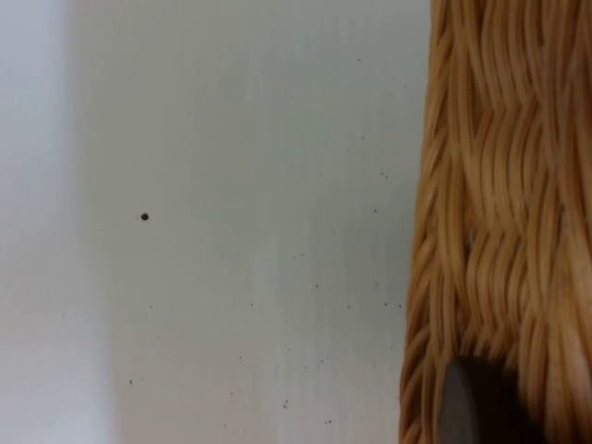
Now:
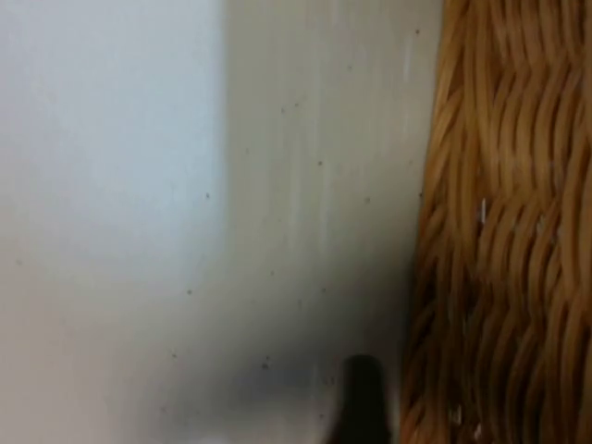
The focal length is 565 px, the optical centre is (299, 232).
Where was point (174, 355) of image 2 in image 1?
[231, 391]
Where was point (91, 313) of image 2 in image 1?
[190, 363]
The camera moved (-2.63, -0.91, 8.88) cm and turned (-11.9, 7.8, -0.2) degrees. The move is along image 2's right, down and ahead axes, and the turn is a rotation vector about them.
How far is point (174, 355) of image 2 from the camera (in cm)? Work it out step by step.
Match in image 1: (231, 391)
Lens distortion: small
Corrected for the turn = (231, 391) rotated by (11.9, -7.8, 0.2) degrees = (154, 272)
Disparity in y = 272 - 355 = -83 px
Pixels from centre = 272 - 232 = 40 px
Depth = (focal length · move down - pixels from centre · move ahead) / disparity = (565 · (-0.91) - 40 · 8.88) / (-83) = (-514.15 - 355.2) / (-83) = -869.35 / (-83) = 10.5 cm
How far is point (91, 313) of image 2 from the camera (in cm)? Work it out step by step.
Match in image 1: (190, 363)
Lens distortion: small
Corrected for the turn = (190, 363) rotated by (11.9, -7.8, 0.2) degrees = (111, 245)
Disparity in y = 245 - 313 = -68 px
Pixels from centre = 245 - 232 = 13 px
Depth = (focal length · move down - pixels from centre · move ahead) / disparity = (565 · (-0.91) - 13 · 8.88) / (-68) = (-514.15 - 115.44) / (-68) = -629.59 / (-68) = 9.3 cm
